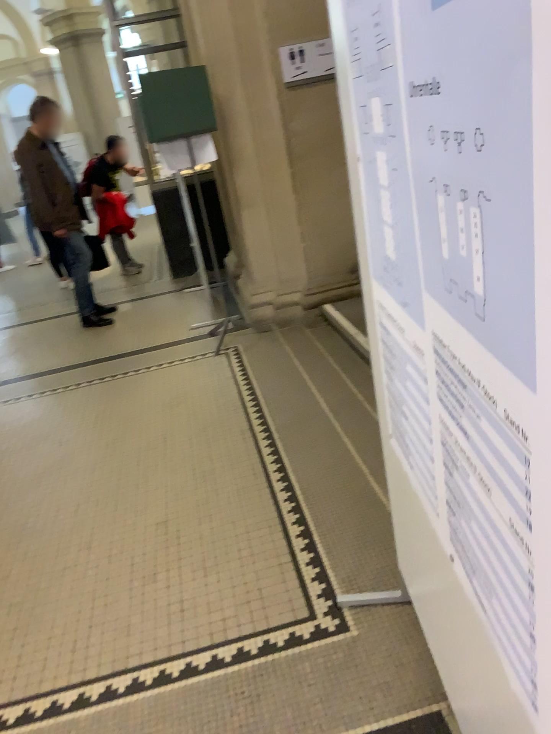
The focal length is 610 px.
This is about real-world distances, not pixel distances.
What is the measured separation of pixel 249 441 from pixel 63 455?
40.5 inches

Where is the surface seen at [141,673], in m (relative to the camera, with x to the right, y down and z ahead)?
(-0.40, 0.92, 1.82)

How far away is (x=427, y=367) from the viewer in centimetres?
98

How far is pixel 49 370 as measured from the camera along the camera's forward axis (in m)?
4.52

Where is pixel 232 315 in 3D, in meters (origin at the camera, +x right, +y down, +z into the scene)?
(-0.36, -0.40, 4.95)

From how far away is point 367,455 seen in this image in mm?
2729

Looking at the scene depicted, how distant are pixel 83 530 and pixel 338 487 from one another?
3.54 feet

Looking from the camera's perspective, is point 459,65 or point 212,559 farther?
point 212,559

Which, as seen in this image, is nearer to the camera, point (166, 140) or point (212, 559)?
point (212, 559)

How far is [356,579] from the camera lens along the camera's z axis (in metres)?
2.00

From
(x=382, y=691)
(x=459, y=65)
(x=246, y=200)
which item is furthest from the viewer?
(x=246, y=200)

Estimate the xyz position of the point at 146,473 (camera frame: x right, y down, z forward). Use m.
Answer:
(-0.62, 0.51, 2.91)

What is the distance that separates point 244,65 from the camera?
3.99 meters

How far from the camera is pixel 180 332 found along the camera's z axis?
481 centimetres

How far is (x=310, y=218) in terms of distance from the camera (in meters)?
4.24

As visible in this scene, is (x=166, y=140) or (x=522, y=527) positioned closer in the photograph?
(x=522, y=527)

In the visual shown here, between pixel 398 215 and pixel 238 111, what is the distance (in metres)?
3.55

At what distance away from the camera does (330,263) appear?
14.3 ft

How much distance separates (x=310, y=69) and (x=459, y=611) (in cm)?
363

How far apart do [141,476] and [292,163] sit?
94.1 inches

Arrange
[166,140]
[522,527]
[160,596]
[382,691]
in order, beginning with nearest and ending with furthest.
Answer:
1. [522,527]
2. [382,691]
3. [160,596]
4. [166,140]

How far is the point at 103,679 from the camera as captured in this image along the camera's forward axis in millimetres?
1819

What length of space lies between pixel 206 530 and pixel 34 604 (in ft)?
2.18
